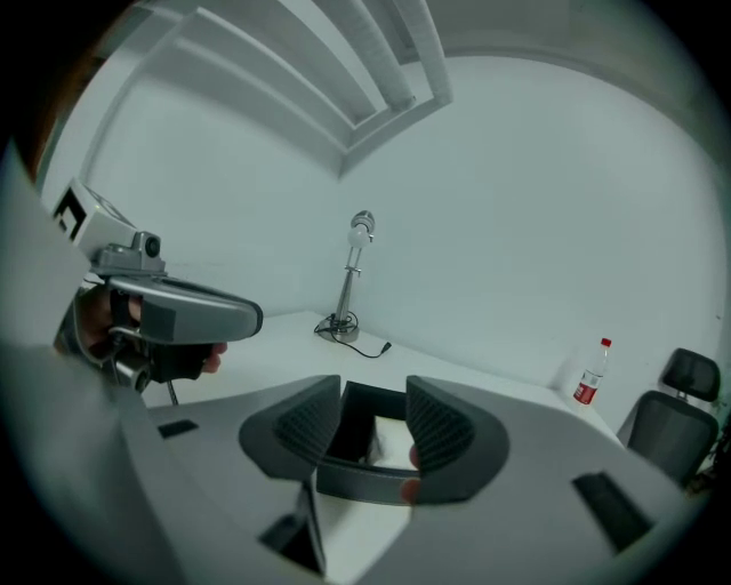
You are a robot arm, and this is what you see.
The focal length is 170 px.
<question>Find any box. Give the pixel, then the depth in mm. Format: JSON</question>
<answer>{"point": [369, 403], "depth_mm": 222}</answer>
